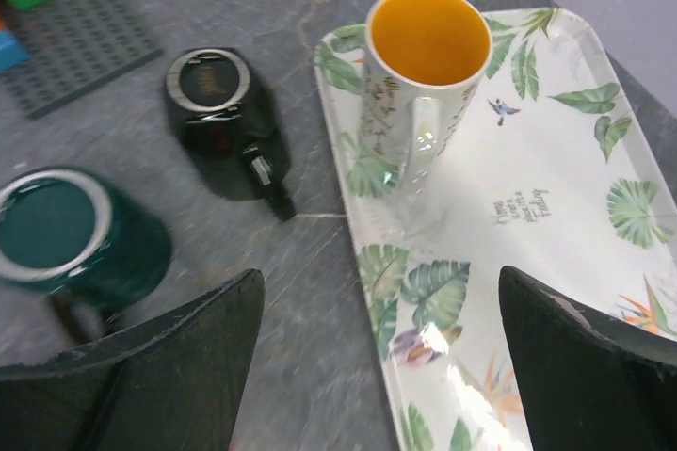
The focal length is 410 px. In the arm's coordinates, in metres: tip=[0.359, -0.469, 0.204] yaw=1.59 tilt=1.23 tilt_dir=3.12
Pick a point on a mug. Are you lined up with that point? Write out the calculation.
Mug: pixel (427, 35)
Spot straight below the gripper: (354, 330)
Offset right in the picture ~ 0.045 m
Offset up in the picture ~ 0.202 m
Picture right, in the arm's axes = (cos(yaw), sin(yaw)) = (cos(1.59), sin(1.59)) = (-0.019, 1.000)
Picture up, in the arm's axes = (-sin(yaw), cos(yaw)) = (-1.000, -0.019)
Move = offset right * picture right + offset up * picture up = 0.045 * (-0.019, 1.000) + 0.202 * (-1.000, -0.019) = (-0.203, 0.041) m
New position = tip + move = (0.359, -0.469) + (-0.203, 0.041) = (0.156, -0.428) m
Length of the move = sqrt((-0.203)**2 + 0.041**2) = 0.207 m
Lined up (within 0.02 m)? 0.207 >= 0.02, so no
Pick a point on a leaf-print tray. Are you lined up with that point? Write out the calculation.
Leaf-print tray: pixel (549, 201)
Spot straight below the gripper: (354, 330)
Offset right in the picture ~ 0.180 m
Offset up in the picture ~ 0.117 m
Picture right, in the arm's axes = (cos(yaw), sin(yaw)) = (cos(1.59), sin(1.59)) = (-0.019, 1.000)
Picture up, in the arm's axes = (-sin(yaw), cos(yaw)) = (-1.000, -0.019)
Move = offset right * picture right + offset up * picture up = 0.180 * (-0.019, 1.000) + 0.117 * (-1.000, -0.019) = (-0.120, 0.178) m
New position = tip + move = (0.359, -0.469) + (-0.120, 0.178) = (0.239, -0.291) m
Length of the move = sqrt((-0.120)**2 + 0.178**2) = 0.215 m
Lined up (within 0.02 m)? 0.215 >= 0.02, so no
